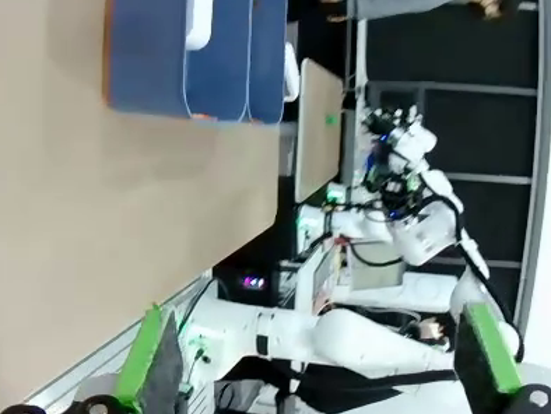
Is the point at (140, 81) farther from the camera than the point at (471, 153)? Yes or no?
No
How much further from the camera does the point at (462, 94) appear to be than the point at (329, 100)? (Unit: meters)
1.60m.
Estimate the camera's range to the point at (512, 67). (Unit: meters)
I'd say 4.01m.
